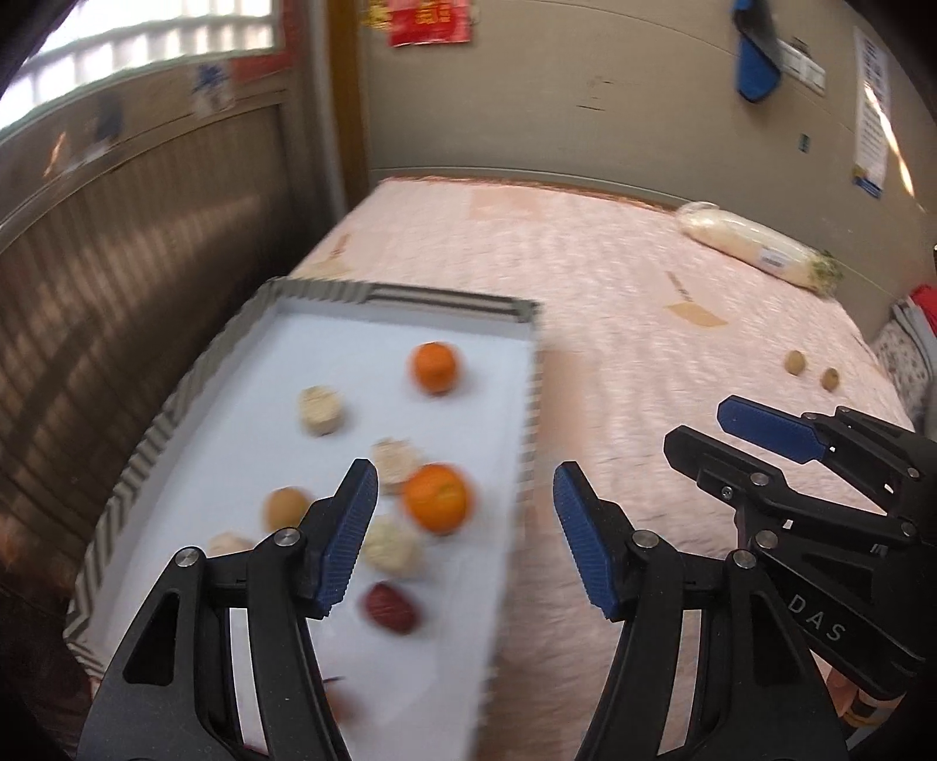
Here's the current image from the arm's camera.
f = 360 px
**Estimate the true distance between the white bag @ <730, 233> and the white tray @ <229, 434>. Give it in centimeters.**
approximately 62.3 cm

**Ignore everything else; how wide is the orange @ <437, 497>? Give it in centimeters.**
approximately 3.1 cm

**Give an estimate of the distance between the brown ball @ <284, 506> and the orange @ <437, 497>. Give it in centimeters.**
approximately 7.5 cm

